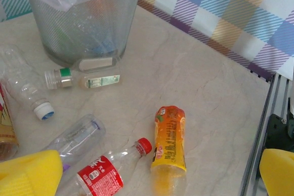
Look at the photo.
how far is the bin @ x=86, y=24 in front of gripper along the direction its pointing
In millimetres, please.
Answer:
337 mm
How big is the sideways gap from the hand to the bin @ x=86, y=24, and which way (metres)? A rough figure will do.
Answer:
0.14 m to the left
